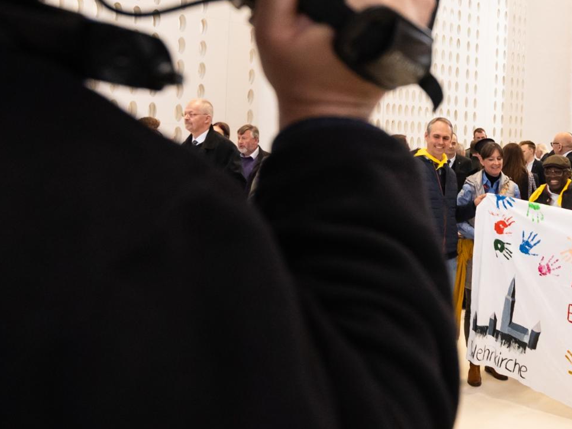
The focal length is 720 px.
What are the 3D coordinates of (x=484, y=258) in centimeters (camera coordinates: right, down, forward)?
(130, 29, 462)

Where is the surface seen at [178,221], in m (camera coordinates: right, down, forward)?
(-0.06, 0.00, 0.43)

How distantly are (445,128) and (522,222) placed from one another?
1445 millimetres

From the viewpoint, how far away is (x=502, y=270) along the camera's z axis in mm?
4494

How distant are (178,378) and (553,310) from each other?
415 centimetres

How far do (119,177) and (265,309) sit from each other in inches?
4.4

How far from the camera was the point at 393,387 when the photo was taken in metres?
0.49

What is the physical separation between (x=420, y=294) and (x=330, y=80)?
19 centimetres

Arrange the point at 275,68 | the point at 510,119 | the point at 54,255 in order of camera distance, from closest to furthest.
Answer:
the point at 54,255 → the point at 275,68 → the point at 510,119

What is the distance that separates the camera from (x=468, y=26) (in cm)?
1055

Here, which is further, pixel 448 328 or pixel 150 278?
pixel 448 328

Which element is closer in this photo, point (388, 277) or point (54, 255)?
point (54, 255)

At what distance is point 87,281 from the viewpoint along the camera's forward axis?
0.40 m

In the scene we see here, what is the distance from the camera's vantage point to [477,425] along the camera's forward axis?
4.03 metres

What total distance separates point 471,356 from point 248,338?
4461mm

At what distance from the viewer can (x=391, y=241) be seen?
0.52 m

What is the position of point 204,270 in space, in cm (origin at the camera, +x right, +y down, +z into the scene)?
(-4, 3, 43)

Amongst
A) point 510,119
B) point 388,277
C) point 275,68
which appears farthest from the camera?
point 510,119

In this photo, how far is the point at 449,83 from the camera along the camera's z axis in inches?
399

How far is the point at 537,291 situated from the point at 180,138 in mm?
3920

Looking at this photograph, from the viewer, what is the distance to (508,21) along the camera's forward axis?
11.4 meters

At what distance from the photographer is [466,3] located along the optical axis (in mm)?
10535
